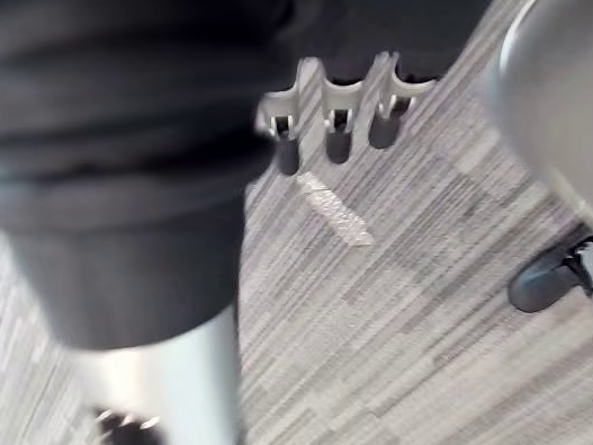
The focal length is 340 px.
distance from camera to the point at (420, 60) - 93 mm
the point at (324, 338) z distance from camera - 662 mm
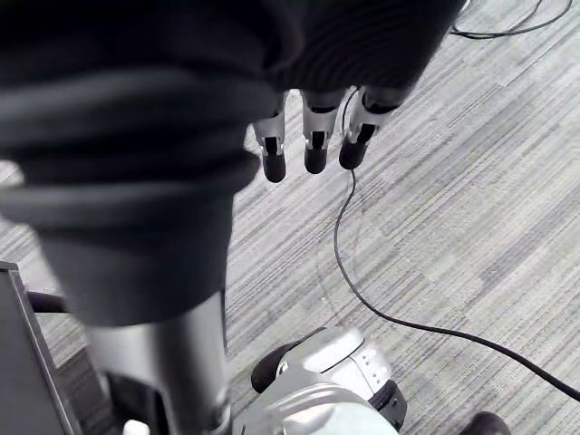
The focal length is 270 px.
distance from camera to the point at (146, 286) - 69 mm
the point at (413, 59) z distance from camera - 68 mm
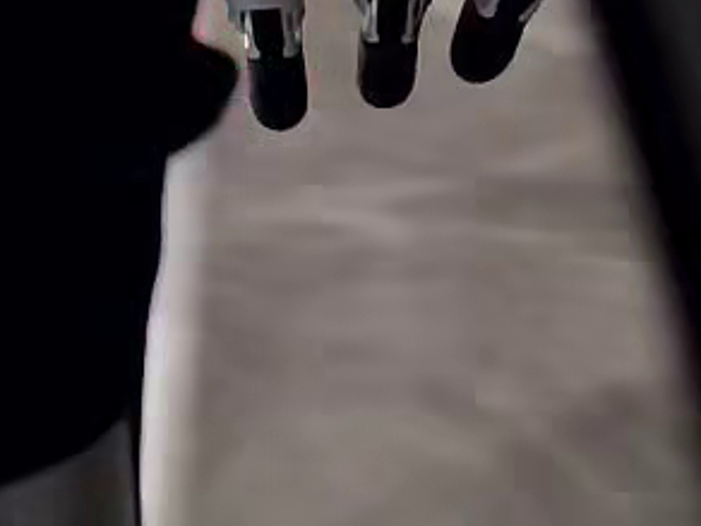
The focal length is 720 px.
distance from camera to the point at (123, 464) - 87 mm
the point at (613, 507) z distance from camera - 255 mm
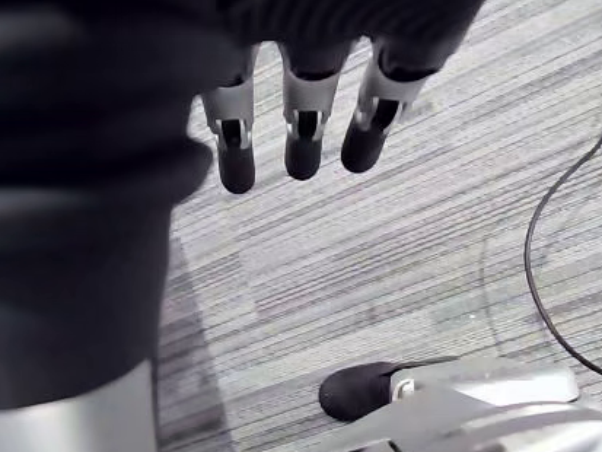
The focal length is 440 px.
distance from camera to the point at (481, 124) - 664 mm
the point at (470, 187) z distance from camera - 641 mm
